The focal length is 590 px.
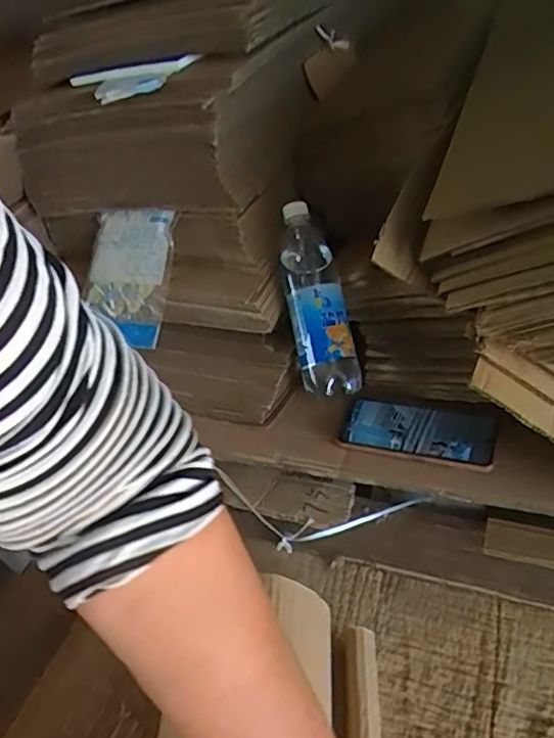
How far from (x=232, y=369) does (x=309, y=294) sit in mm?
128

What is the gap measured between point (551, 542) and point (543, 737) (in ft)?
0.553

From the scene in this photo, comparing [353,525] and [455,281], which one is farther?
[353,525]

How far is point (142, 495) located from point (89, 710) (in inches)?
12.67

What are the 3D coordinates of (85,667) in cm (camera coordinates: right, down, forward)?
(-16.8, 26.2, 51.6)

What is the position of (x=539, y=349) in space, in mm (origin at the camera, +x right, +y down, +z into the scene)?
(223, -17, 501)

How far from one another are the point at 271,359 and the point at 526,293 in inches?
12.14

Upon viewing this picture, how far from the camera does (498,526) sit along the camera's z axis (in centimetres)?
59.6

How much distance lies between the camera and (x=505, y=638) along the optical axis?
52.0 cm

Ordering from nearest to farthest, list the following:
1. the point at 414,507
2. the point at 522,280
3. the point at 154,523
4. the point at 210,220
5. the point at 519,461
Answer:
the point at 154,523
the point at 522,280
the point at 519,461
the point at 414,507
the point at 210,220

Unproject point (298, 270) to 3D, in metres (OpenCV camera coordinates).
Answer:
(0.025, -0.114, 0.683)

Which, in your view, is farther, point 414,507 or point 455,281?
point 414,507

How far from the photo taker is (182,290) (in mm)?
724

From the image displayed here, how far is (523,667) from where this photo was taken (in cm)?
50.0

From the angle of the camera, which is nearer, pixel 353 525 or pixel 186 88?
pixel 353 525

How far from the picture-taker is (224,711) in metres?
0.289

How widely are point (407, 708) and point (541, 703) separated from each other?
10.8 cm

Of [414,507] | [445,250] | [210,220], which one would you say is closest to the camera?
[445,250]

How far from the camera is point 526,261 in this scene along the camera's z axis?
0.455 meters

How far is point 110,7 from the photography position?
112.3 cm

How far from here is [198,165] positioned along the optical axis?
70.0 cm

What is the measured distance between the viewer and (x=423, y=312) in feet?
2.100

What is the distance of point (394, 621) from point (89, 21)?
118.8 cm
